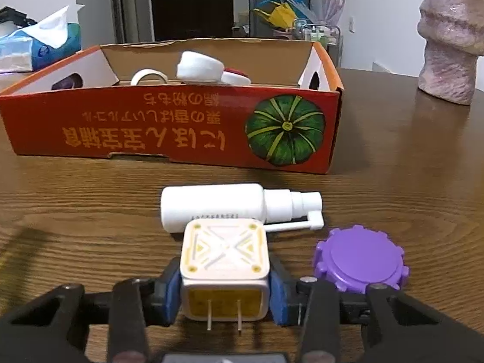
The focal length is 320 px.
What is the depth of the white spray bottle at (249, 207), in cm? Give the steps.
Real size ≈ 9.6 cm
Edge pixels: (160, 210), (322, 206)
Size in the image = √((322 - 160)² + (210 - 206)²) = 162 px
Depth = focal length · real size / size in the image = 320 · 9.6 / 162 = 19.0 cm
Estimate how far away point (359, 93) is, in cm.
42.6
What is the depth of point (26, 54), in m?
0.373
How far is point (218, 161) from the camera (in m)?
0.262
